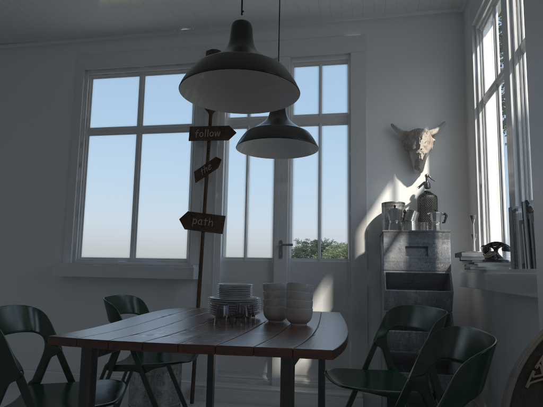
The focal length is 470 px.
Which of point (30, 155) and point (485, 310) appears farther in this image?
point (30, 155)

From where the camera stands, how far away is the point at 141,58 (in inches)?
196

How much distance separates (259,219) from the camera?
4615 mm

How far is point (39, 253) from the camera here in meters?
4.94

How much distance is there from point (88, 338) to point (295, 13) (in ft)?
12.5

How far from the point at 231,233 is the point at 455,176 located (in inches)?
85.3

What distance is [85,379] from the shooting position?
1.77 m

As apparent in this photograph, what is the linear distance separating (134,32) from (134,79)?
0.49 m

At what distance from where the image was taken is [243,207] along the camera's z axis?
4.66m

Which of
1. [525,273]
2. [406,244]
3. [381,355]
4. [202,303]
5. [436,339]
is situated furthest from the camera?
[202,303]

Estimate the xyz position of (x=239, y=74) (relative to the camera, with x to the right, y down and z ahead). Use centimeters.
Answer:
(-19, -79, 271)

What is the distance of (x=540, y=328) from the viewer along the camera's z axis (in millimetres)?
2100

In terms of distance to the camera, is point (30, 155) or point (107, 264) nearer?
point (107, 264)

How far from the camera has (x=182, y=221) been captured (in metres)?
4.45

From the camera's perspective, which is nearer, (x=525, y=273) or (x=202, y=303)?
(x=525, y=273)

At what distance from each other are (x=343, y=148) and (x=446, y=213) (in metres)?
1.12

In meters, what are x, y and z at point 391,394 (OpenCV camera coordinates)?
(0.62, 0.95, 2.45)

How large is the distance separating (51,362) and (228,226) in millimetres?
2270

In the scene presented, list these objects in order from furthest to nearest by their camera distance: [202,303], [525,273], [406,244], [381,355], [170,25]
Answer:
[170,25]
[202,303]
[381,355]
[406,244]
[525,273]

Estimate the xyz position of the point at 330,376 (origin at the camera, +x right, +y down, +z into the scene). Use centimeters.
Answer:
(34, 96, 275)

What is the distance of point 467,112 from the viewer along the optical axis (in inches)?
168

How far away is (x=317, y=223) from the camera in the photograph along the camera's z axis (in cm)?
450

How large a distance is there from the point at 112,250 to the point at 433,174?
3.26 metres
